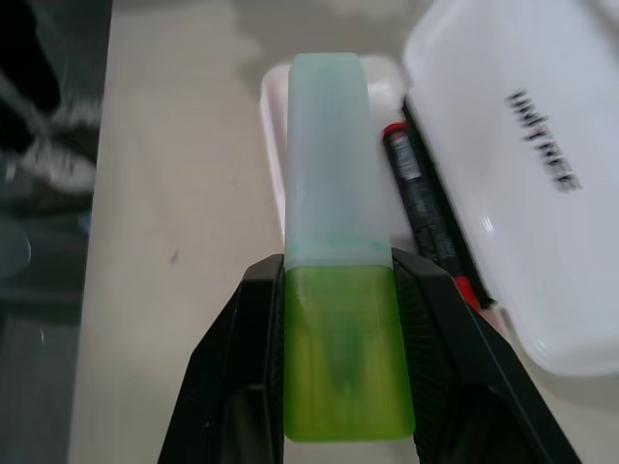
Report the depth value at the spot at (112, 301). Report lengths in cm. Return JSON.
Answer:
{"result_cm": 19.7}
Checking: how far is the spot at (444, 240) from my camera right now? Report lengths in cm. Return JSON.
Answer:
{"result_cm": 18.8}
Report the depth value at the spot at (344, 347). Report lengths in cm. Return JSON.
Answer:
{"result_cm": 7.8}
is the spot at (151, 251) further away than 38 cm from cam
Return JSON.
Answer:
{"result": false}
